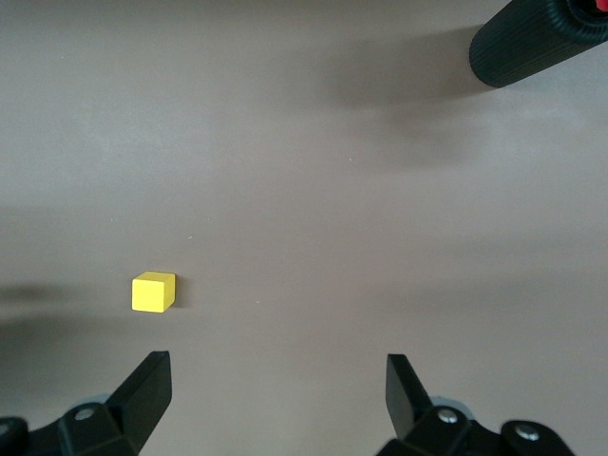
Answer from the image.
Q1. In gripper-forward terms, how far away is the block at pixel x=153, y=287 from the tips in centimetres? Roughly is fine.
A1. 38 centimeters

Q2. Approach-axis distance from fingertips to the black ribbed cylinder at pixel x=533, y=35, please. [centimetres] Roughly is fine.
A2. 25 centimeters

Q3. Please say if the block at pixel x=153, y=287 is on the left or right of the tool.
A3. left

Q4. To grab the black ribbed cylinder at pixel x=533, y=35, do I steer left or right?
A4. right

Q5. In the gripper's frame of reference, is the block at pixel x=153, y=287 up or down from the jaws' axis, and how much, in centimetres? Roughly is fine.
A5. down 7 centimeters

